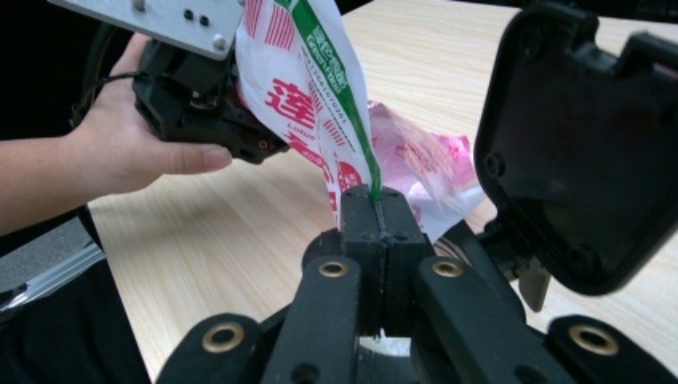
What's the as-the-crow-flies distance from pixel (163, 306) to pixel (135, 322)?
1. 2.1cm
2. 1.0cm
1.
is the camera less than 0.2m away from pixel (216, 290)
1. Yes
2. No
2.
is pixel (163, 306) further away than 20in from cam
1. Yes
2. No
2.
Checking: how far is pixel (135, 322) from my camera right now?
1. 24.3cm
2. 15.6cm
1.
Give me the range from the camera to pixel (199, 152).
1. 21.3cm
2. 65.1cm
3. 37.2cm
1.
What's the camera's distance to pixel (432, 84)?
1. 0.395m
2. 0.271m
1.
